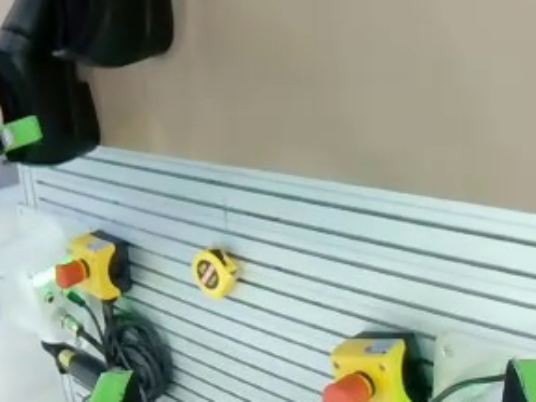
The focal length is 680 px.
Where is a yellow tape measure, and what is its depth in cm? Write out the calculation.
Location: (214, 272)
Edge pixels: (198, 255), (232, 290)
Apparent size = √((232 − 198)² + (290 − 255)²) = 49 px
True size ≈ 6.2 cm
Depth = focal length × true size / apparent size = 680 × 6.2 / 49 = 86.0 cm
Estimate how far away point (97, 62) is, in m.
0.54
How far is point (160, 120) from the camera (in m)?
0.62
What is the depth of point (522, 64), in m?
0.40
